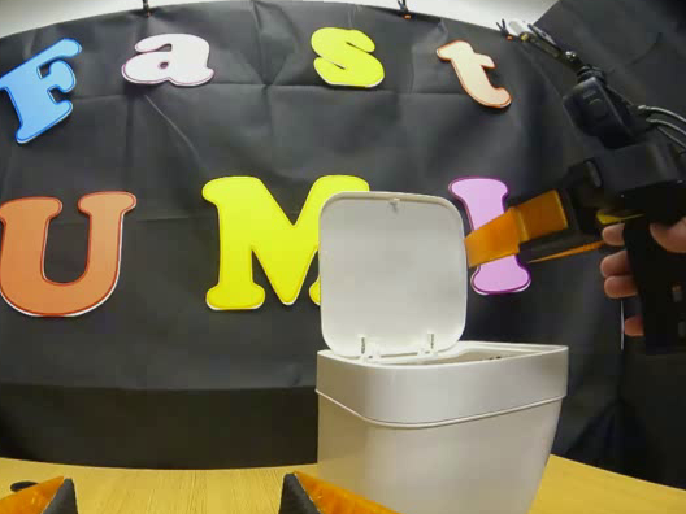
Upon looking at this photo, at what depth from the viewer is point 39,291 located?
63.6 centimetres

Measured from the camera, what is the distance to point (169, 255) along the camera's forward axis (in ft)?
2.461

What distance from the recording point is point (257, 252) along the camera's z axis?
811 mm

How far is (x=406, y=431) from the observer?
0.830ft

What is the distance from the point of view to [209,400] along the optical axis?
712 millimetres

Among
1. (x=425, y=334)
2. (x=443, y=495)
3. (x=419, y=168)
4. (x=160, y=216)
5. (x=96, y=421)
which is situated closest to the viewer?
(x=443, y=495)

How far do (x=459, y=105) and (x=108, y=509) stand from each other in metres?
1.235

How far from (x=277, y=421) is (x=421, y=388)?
594 mm

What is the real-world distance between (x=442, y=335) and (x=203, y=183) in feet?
1.905

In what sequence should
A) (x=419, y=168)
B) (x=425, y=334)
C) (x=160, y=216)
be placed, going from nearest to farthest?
(x=425, y=334)
(x=160, y=216)
(x=419, y=168)

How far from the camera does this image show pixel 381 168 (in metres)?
0.941

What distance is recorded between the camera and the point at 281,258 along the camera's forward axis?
826 millimetres

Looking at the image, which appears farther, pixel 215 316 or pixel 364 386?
pixel 215 316

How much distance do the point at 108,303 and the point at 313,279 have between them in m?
0.412

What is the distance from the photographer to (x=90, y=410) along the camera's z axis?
0.620 m

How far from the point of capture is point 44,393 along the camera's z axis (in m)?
0.592

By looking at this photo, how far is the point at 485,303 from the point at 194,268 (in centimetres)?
63.9

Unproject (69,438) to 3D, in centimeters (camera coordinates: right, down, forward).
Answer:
(-49.9, 39.6, 59.1)

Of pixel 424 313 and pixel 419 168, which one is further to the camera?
pixel 419 168

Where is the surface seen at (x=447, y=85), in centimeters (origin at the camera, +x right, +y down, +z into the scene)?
(33.4, -53.2, 105.1)

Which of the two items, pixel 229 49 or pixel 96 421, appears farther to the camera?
pixel 229 49

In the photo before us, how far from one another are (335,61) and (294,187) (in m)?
0.440

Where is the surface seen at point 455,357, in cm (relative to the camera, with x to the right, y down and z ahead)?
(13.4, 11.9, 45.0)
